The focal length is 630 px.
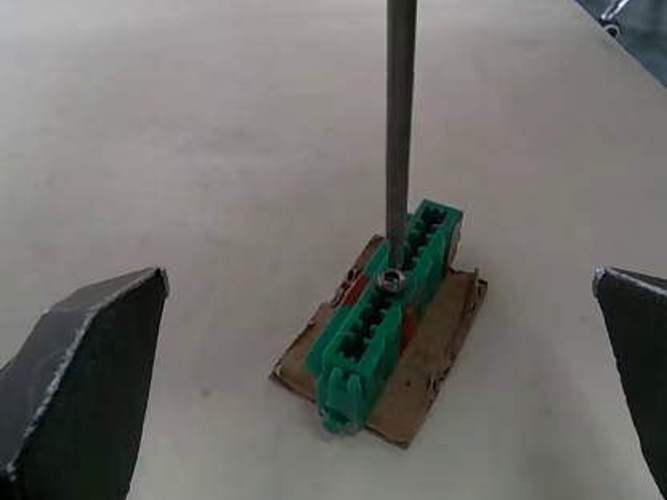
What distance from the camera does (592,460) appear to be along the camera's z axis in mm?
103

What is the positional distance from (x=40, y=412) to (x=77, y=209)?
10.2 cm

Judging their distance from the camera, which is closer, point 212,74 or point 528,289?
point 528,289

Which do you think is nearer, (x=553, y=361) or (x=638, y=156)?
(x=553, y=361)

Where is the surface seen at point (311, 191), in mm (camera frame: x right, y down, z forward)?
(-5, -14, 153)

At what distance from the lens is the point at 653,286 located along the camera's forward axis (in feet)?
0.279

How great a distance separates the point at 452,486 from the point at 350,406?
0.070ft

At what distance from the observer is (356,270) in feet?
0.430

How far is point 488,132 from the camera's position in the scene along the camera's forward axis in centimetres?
16.9

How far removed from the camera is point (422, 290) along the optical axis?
0.388ft

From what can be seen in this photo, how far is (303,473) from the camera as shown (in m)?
0.104

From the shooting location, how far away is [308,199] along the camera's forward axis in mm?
151

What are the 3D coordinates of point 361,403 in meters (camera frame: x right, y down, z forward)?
(0.005, 0.026, 0.104)

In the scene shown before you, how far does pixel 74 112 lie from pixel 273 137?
2.46 inches

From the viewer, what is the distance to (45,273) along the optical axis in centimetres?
13.8

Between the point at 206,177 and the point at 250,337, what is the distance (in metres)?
0.052

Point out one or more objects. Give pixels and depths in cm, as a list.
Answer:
- green-and-brown block [385, 330]: 10.6 cm

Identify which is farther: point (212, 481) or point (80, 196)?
point (80, 196)
